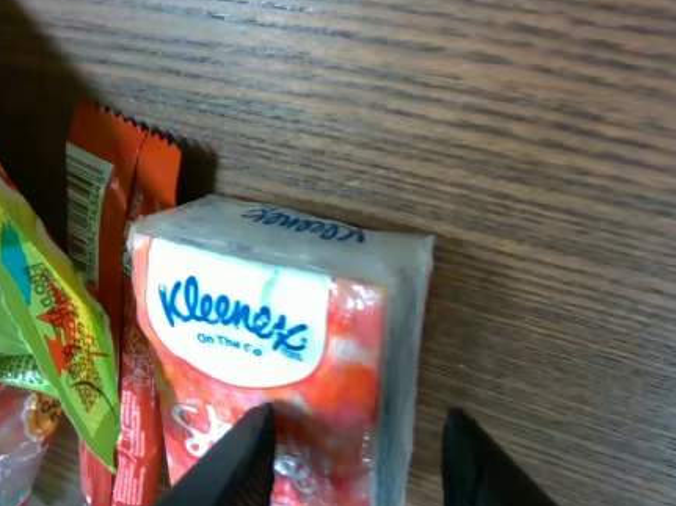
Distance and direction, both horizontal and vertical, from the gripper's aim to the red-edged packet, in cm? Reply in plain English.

The offset is 5.3 cm left and 4.1 cm up.

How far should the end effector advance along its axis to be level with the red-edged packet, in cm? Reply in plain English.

Something like 4.0 cm.

